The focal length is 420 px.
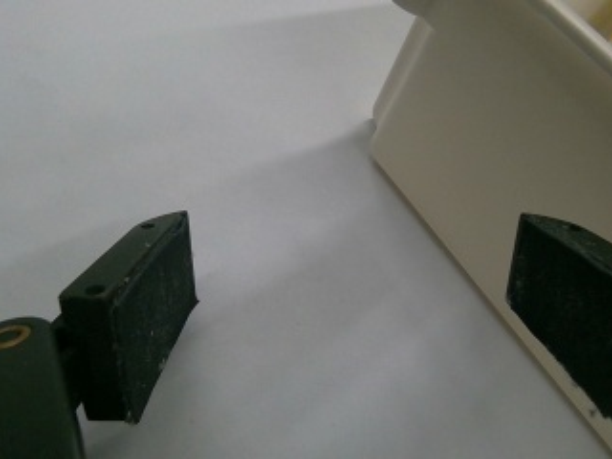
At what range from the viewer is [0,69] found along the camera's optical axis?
0.139 m

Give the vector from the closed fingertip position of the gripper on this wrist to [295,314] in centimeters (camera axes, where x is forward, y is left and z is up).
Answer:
(1.4, 1.4, -2.4)

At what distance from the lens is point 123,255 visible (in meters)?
0.076

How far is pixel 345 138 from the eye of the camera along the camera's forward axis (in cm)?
16.9

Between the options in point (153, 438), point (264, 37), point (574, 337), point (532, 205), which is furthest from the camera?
point (264, 37)

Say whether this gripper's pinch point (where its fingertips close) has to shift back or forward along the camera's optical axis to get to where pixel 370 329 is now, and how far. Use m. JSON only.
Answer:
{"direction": "forward", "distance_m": 0.019}

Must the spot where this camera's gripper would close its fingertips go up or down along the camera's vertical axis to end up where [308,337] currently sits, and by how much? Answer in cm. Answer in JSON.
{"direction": "down", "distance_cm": 3.0}

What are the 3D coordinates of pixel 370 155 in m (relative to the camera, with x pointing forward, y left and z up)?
(0.168, -0.026, 0.030)

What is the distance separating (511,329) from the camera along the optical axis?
146 millimetres

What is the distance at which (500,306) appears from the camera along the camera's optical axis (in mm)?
145

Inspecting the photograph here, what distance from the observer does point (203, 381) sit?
0.359 ft

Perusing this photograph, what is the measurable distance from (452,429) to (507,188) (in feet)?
0.243

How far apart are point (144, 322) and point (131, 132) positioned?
0.089 meters

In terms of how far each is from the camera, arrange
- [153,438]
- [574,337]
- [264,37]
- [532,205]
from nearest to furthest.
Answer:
1. [574,337]
2. [153,438]
3. [532,205]
4. [264,37]

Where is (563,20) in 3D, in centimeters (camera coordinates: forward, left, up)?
(9.2, -5.8, 4.7)

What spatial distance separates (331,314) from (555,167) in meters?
0.076

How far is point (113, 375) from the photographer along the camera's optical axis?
65 mm

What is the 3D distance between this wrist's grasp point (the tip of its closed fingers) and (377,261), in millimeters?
36

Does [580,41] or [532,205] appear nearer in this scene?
[580,41]

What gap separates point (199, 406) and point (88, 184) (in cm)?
7.4

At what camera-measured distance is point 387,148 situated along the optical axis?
0.155m

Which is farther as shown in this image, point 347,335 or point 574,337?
point 347,335

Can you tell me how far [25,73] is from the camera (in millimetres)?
140

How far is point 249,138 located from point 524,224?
100mm

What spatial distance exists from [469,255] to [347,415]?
0.070m

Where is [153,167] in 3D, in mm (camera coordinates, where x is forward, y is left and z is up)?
(137, 50, 20)

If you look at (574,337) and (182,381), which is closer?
(574,337)
